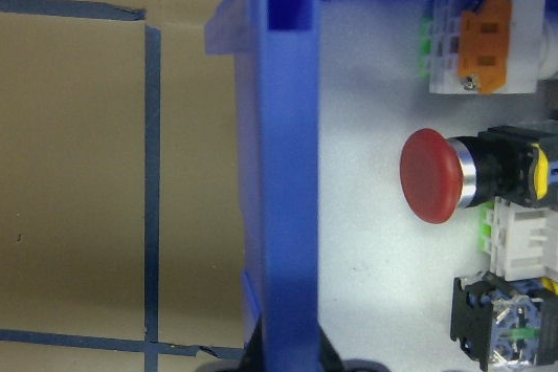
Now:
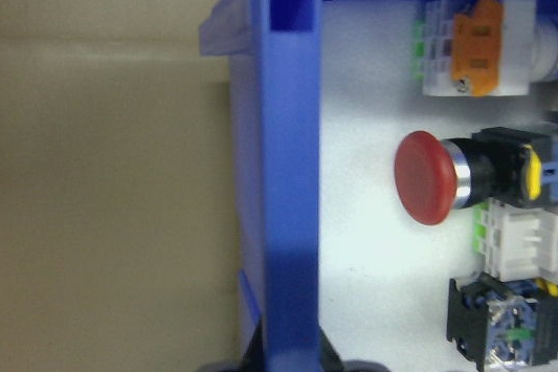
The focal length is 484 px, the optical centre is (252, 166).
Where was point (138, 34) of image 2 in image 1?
out of view
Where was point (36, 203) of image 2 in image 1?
out of view
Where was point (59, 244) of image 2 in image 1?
out of view
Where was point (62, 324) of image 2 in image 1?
out of view
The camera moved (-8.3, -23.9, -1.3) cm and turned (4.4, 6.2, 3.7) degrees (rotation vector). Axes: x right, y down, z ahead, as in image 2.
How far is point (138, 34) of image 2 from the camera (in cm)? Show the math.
Same point in image 1: out of view, so can't triangulate
Depth by eye: about 26.5 cm
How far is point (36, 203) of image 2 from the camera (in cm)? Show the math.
Same point in image 1: out of view, so can't triangulate
Depth by eye: about 27.6 cm
